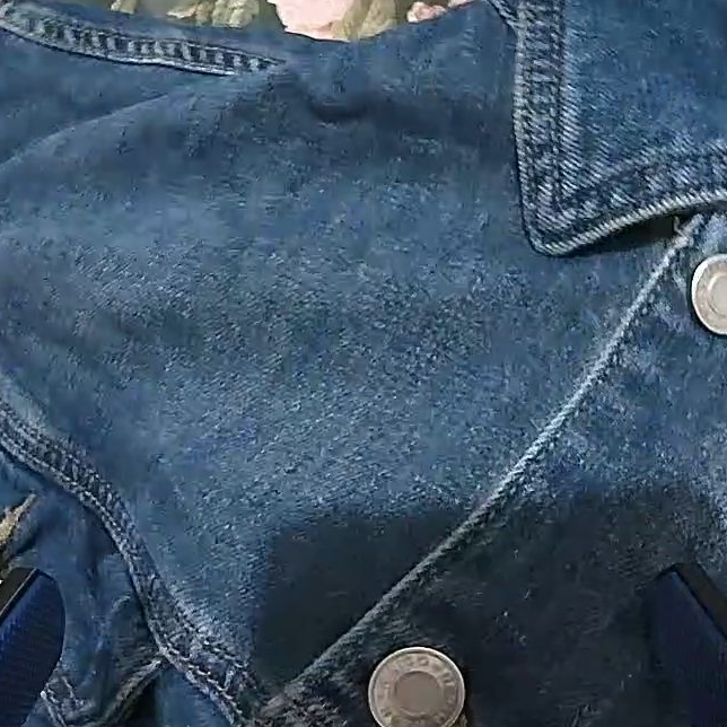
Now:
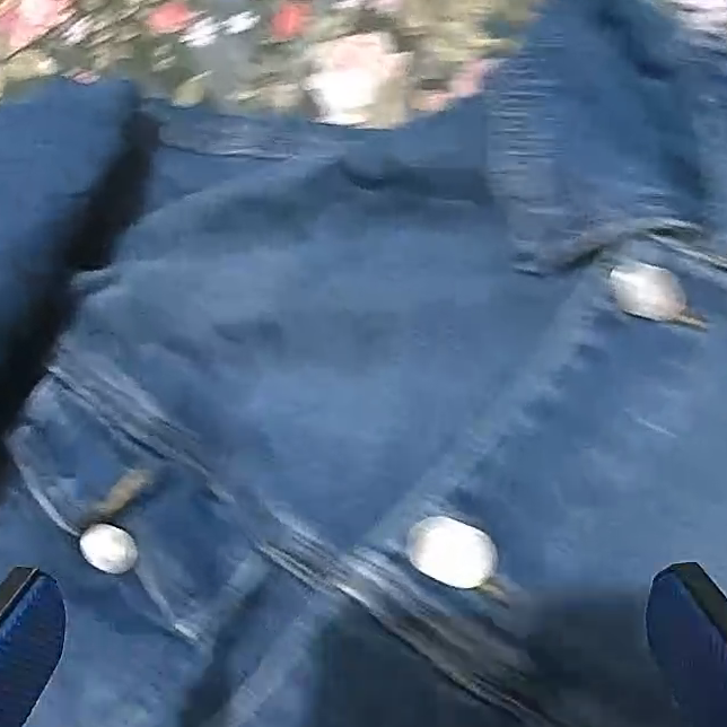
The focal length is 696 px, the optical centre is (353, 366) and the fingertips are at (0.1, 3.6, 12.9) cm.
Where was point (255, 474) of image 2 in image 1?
[155, 536]
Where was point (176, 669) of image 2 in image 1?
out of view
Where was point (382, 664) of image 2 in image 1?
out of view
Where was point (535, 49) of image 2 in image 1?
out of view
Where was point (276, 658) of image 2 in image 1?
out of view
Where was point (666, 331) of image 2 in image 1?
out of view
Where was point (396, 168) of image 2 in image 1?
[370, 93]
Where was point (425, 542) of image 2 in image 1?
[380, 675]
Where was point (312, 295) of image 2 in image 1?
[240, 273]
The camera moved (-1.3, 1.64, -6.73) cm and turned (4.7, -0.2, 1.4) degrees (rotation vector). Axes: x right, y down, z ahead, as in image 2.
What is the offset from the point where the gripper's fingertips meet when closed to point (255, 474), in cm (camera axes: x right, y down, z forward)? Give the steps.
Same point in image 1: (155, 536)
Lens distortion: small
Without the rotation = (155, 536) rotated by (-4.7, 0.2, -1.4) degrees = (158, 603)
Disparity in y = 603 - 474 = 129 px
Pixels from centre = 603 - 366 = 237 px
Depth = (focal length × move down - pixels from centre × move ahead) / disparity = (696 × 1.64 - 237 × (-6.73)) / 129 = (1141.44 - (-1595.01)) / 129 = 2736.45 / 129 = 21.2 cm
Right of the camera = (x - centre x) × depth / focal length = (255 - 353) × 21.2 / 696 = -3.0 cm
Down from the camera = (y - centre y) × depth / focal length = (474 - 366) × 21.2 / 696 = 3.3 cm
From the fingertips = (right, down, depth) - fingertips = (-3.0, 3.3, 21.2) - (0.1, 3.6, 12.9) = (-3.1, -0.3, 8.3) cm
Between the fingers? no
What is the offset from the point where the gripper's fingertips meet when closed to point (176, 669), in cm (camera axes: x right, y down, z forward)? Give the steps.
Same point in image 1: out of view, so can't triangulate
Depth by eye ≈ 19.1 cm
Right of the camera ≈ -5.3 cm
Down from the camera ≈ 9.2 cm
From the fingertips = (right, down, depth) - fingertips = (-5.3, 9.2, 19.1) - (0.1, 3.6, 12.9) = (-5.4, 5.6, 6.2) cm
Between the fingers? no
